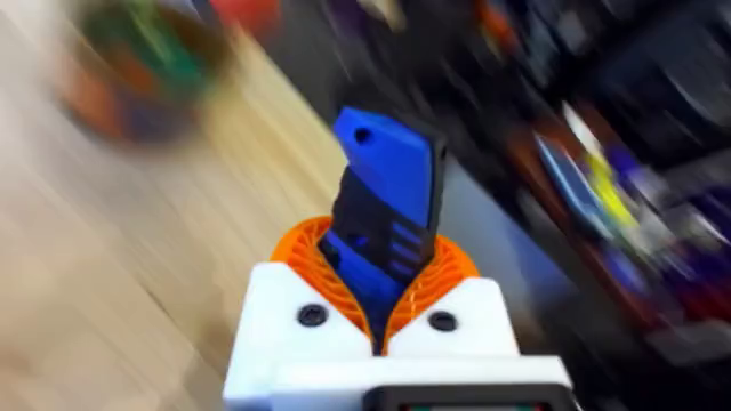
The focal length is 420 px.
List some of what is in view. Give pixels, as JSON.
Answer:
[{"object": "blue screwdriver", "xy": [386, 217]}]

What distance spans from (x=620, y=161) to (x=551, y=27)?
0.823 m

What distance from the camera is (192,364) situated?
311mm

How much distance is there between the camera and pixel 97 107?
33.9 cm

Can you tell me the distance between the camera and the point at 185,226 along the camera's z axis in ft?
1.205

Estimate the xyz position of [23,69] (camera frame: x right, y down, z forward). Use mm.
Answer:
(-297, -112, 358)

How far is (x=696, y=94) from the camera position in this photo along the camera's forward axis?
1.894m

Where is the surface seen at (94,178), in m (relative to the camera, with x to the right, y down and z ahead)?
(-0.225, -0.017, 0.340)

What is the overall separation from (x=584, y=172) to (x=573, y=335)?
137.6 centimetres

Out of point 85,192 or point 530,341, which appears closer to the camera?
point 85,192

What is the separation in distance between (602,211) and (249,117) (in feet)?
4.112

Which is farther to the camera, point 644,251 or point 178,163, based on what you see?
point 644,251

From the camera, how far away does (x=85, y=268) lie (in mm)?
300

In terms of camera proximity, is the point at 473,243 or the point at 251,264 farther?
the point at 473,243

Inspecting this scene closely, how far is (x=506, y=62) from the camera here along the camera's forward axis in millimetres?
2158

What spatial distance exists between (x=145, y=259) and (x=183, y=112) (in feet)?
0.468

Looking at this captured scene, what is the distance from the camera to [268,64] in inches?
22.75

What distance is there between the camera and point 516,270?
57.55 inches
